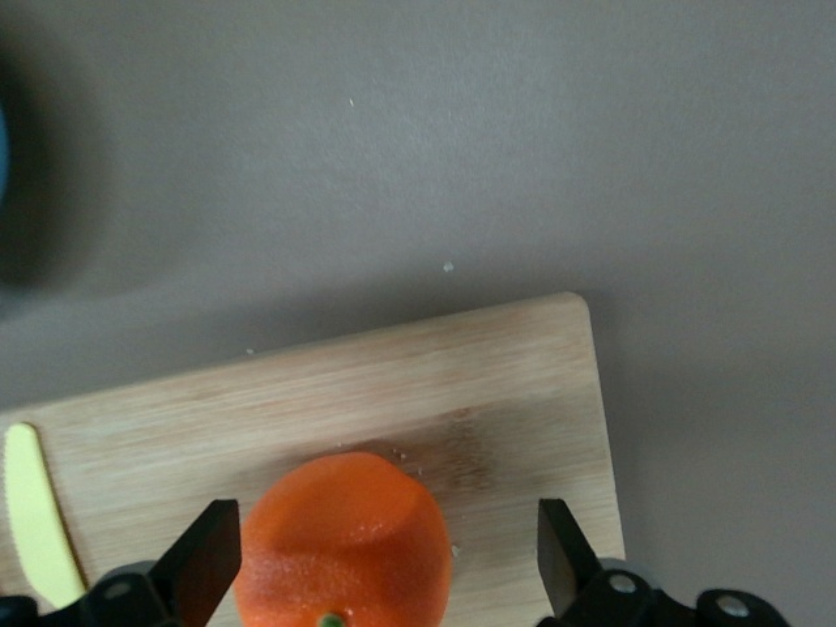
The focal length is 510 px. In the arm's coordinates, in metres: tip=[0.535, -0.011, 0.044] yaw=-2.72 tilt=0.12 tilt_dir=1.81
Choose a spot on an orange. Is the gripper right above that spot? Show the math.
Orange: pixel (382, 529)
Where the gripper would land: (390, 507)
Offset right in the image: about -0.003 m
Offset up in the image: about -0.003 m
Image right, in the arm's axes = (cos(yaw), sin(yaw)) = (cos(-2.72), sin(-2.72)) = (-0.912, -0.409)
Image up, in the arm's axes = (-sin(yaw), cos(yaw)) = (0.409, -0.912)
Move = offset right * image right + offset up * image up = -0.003 * (-0.912, -0.409) + (-0.003) * (0.409, -0.912) = (0.002, 0.004) m
Goal = tip + move = (0.535, -0.011) + (0.002, 0.004) = (0.537, -0.007) m
Length of the move = sqrt(0.002^2 + 0.004^2) = 0.004 m
Lined up (within 0.02 m)? 0.004 < 0.02, so yes
